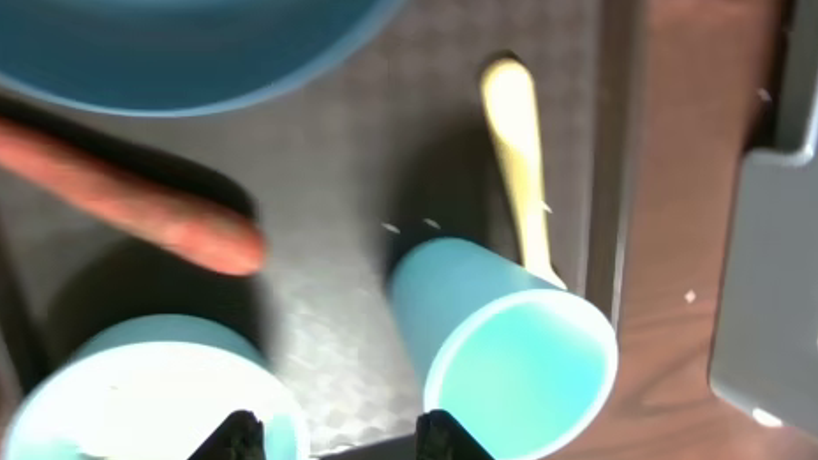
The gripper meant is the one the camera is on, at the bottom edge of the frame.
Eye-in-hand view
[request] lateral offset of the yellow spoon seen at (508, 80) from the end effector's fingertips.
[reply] right: 78 millimetres
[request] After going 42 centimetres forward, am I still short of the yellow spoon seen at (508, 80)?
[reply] no
